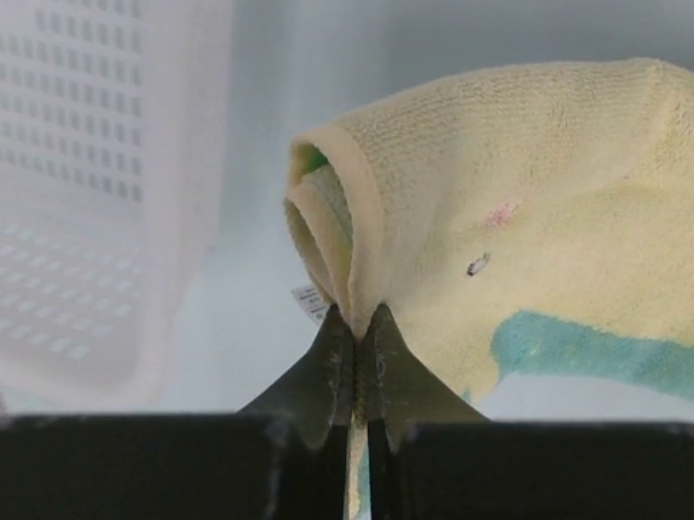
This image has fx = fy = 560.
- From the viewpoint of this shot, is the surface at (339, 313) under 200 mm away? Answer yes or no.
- yes
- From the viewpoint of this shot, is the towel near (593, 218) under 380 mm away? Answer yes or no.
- yes
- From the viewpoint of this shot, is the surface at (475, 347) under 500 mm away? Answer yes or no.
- yes
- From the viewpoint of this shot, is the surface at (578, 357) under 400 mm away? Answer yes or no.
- yes
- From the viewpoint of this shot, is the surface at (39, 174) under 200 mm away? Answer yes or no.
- no
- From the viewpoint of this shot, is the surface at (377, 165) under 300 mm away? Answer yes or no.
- yes
